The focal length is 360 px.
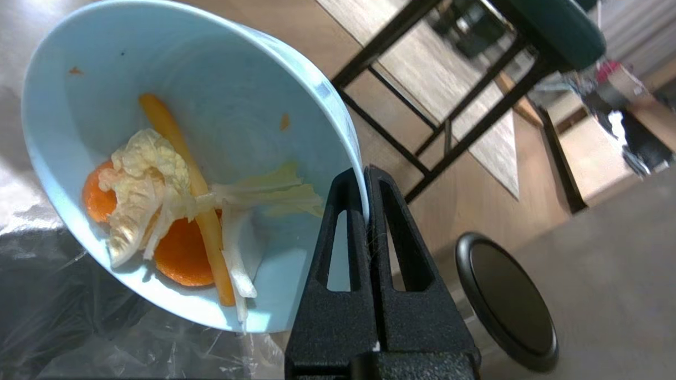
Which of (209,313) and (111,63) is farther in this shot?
(209,313)

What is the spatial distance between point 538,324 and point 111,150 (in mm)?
560

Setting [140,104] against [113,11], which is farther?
[140,104]

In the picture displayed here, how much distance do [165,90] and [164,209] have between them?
0.048 meters

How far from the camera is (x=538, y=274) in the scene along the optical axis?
2.446 feet

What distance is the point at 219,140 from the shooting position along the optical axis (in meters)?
0.156

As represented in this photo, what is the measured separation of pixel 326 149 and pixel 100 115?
0.286 ft

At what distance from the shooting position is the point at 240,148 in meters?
0.157

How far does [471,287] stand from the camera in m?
0.468

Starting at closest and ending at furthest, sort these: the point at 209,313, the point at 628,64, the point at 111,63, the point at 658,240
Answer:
1. the point at 111,63
2. the point at 209,313
3. the point at 658,240
4. the point at 628,64

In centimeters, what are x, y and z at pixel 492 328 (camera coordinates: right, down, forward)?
(19.4, 17.6, 44.8)

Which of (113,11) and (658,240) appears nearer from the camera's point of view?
(113,11)

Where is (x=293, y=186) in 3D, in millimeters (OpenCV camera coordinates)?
(-19, -1, 152)

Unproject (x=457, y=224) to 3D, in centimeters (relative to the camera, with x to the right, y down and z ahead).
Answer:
(45.5, 13.1, 136.6)

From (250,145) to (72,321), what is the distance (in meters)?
0.189

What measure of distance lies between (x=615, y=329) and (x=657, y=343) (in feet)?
0.198

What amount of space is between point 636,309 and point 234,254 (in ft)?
2.007

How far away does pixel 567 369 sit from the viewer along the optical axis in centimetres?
51.4

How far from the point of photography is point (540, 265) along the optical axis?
768mm

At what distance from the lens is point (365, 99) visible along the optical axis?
1519 millimetres

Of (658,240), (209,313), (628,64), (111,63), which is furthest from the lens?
(628,64)

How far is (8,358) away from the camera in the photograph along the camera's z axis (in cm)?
21.0

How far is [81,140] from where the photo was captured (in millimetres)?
132
